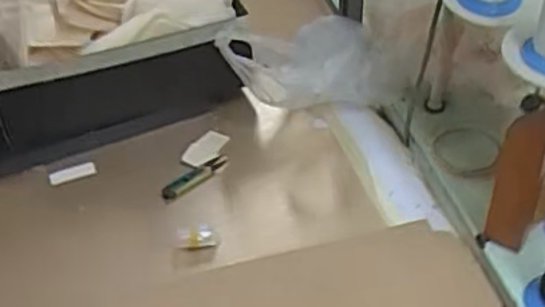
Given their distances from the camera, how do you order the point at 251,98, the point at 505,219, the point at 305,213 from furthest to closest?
the point at 251,98 → the point at 305,213 → the point at 505,219

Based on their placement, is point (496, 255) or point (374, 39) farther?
point (374, 39)

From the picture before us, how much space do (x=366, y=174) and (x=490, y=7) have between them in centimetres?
28.5

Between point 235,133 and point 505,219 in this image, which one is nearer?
point 505,219

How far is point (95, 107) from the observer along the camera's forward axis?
3.233 feet

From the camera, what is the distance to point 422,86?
38.82 inches

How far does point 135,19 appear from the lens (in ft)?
3.091

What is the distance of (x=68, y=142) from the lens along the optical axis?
99.4cm

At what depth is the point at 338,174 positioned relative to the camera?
950 millimetres

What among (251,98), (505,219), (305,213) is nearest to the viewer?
(505,219)

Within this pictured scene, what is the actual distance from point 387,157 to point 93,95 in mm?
381

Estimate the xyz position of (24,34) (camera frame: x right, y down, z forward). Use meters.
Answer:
(-0.310, -0.152, 1.000)

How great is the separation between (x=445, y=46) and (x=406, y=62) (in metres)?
0.057

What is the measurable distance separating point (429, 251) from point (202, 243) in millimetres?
259

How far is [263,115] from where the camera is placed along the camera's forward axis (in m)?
1.042

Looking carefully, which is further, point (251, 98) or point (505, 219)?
point (251, 98)

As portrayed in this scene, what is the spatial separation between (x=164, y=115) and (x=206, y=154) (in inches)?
3.30

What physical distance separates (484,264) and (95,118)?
0.517m

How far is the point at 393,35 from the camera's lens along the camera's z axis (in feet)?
3.324

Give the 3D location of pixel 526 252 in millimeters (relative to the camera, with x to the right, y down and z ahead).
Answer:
(284, 111, 812)

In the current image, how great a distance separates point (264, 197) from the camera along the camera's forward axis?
3.089 ft

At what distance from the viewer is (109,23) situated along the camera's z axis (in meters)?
1.011

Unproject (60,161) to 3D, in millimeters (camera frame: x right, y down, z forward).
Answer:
(-261, 10, 986)
